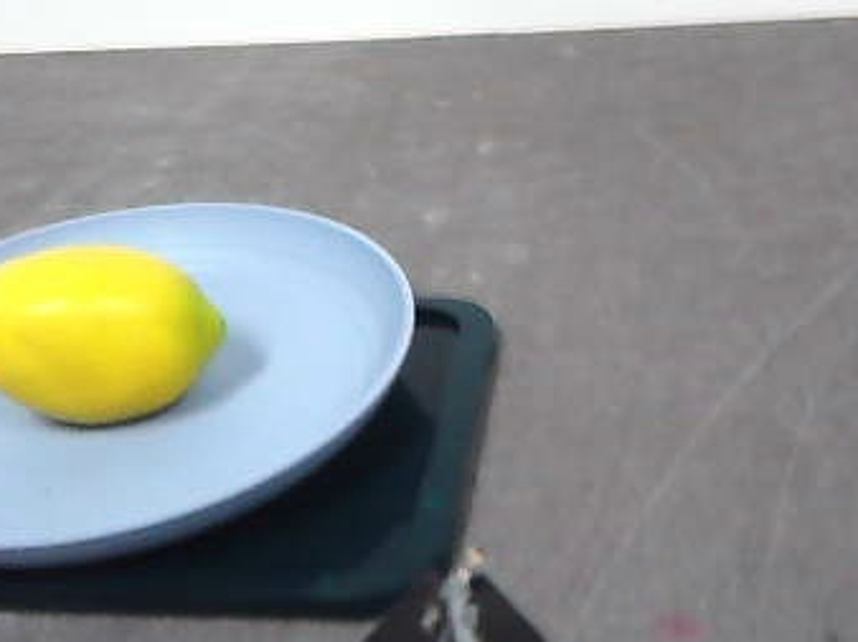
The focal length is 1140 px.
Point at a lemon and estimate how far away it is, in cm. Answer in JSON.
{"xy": [95, 333], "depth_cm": 34.3}
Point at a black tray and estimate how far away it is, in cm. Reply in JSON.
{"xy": [359, 513], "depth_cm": 32.8}
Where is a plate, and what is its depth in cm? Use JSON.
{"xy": [308, 389], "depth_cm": 37.5}
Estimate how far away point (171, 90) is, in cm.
68.5
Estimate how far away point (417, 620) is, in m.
0.114
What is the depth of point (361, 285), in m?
0.403
